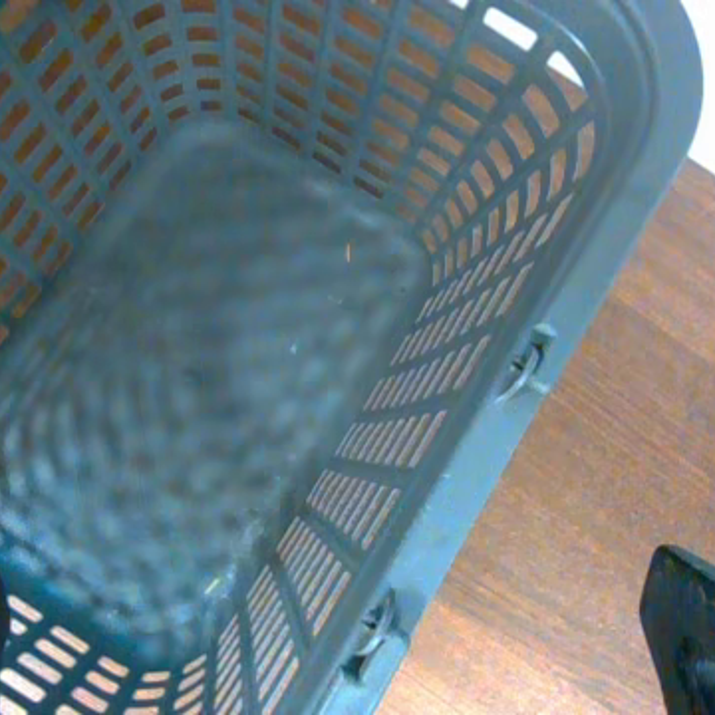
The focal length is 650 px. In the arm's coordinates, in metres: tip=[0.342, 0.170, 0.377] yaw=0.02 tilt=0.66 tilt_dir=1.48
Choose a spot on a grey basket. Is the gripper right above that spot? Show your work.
Grey basket: at (153, 271)
Going straight down, the gripper lands at: (285, 510)
Offset right in the image ≈ -0.101 m
Offset up in the image ≈ 0.173 m
Image right, in the arm's axes = (cos(yaw), sin(yaw)) = (cos(0.02), sin(0.02)) = (1.000, 0.020)
Image up, in the arm's axes = (-sin(yaw), cos(yaw)) = (-0.020, 1.000)
Move = offset right * image right + offset up * image up = -0.101 * (1.000, 0.020) + 0.173 * (-0.020, 1.000) = (-0.104, 0.171) m
New position = tip + move = (0.342, 0.170) + (-0.104, 0.171) = (0.238, 0.341) m
Length of the move = sqrt((-0.104)^2 + 0.171^2) = 0.200 m
Lined up (within 0.02 m)? 0.200 >= 0.02, so no
